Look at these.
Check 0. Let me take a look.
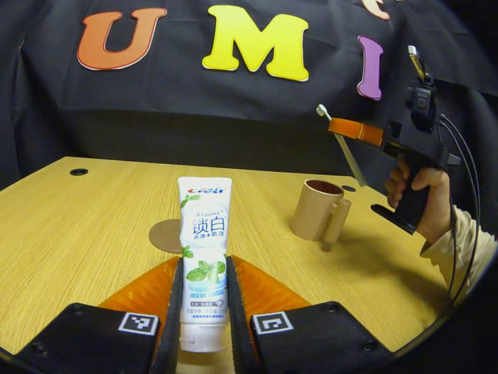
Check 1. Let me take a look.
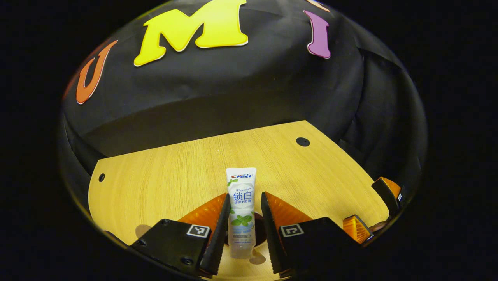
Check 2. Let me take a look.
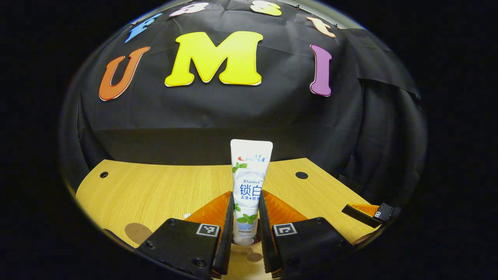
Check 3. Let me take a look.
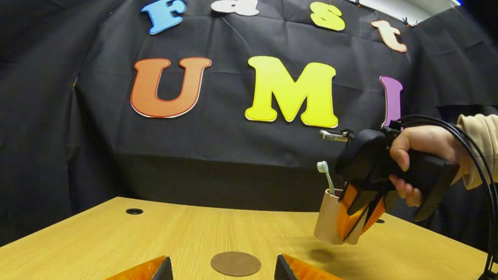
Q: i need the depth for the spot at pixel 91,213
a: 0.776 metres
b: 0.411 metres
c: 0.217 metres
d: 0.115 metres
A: b
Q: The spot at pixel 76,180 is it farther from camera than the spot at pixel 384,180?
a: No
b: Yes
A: b
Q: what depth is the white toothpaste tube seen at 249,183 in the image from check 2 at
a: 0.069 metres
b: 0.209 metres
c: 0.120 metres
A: c
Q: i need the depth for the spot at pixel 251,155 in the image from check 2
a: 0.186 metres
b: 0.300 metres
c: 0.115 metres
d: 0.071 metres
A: c
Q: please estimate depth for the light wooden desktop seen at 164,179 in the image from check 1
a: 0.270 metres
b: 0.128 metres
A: a
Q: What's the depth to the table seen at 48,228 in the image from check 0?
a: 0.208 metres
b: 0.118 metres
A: a
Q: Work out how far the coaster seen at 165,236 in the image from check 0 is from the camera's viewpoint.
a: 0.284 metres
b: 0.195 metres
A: a
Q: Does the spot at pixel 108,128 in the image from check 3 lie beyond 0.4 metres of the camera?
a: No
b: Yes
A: b
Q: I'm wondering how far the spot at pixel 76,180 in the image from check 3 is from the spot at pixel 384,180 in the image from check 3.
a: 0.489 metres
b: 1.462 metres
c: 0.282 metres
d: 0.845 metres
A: d
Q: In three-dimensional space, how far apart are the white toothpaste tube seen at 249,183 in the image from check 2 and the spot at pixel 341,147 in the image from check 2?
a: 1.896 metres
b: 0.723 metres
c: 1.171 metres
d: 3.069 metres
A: b
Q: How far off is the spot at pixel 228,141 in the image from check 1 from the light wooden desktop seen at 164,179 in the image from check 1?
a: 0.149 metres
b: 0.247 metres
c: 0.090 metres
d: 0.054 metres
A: b
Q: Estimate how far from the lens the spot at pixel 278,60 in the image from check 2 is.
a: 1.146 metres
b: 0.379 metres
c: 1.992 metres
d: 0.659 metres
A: b
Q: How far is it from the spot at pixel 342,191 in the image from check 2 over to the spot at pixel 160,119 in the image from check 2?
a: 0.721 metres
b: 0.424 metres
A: a
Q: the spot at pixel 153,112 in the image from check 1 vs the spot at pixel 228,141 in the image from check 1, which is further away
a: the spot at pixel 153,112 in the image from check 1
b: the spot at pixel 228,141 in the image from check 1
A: b
